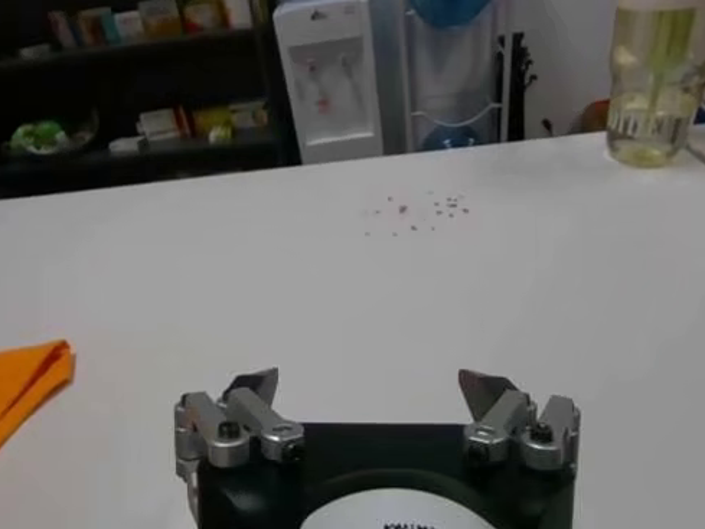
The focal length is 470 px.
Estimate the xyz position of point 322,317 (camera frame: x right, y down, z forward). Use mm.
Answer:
(-26, 46, 406)

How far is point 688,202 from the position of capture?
18.43 inches

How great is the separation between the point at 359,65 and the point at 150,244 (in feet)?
3.910

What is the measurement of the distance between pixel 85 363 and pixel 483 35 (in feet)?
6.069

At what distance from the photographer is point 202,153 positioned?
177.9 centimetres

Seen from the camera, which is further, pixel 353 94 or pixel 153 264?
pixel 353 94

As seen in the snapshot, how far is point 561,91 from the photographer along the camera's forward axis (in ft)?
6.214

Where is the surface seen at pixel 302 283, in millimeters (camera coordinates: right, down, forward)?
(-48, 18, 451)

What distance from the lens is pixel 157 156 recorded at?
71.31 inches

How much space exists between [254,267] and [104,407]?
0.616 ft

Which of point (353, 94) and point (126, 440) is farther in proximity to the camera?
point (353, 94)

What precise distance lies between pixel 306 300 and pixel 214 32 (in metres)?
1.457

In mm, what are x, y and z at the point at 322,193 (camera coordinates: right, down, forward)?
(-38, -89, 594)

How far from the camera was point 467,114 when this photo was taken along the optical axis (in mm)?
1965

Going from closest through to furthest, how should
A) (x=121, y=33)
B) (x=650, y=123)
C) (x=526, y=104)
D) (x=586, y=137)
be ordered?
1. (x=650, y=123)
2. (x=586, y=137)
3. (x=121, y=33)
4. (x=526, y=104)

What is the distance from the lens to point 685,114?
49.7 centimetres

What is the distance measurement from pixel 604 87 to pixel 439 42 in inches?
27.09

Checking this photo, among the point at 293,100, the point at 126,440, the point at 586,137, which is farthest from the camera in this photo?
the point at 293,100

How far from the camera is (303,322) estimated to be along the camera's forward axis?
406mm

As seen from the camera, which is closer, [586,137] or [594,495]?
[594,495]

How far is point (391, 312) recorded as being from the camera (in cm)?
40.1

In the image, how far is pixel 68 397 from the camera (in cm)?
37.0

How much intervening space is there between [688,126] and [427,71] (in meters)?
1.511
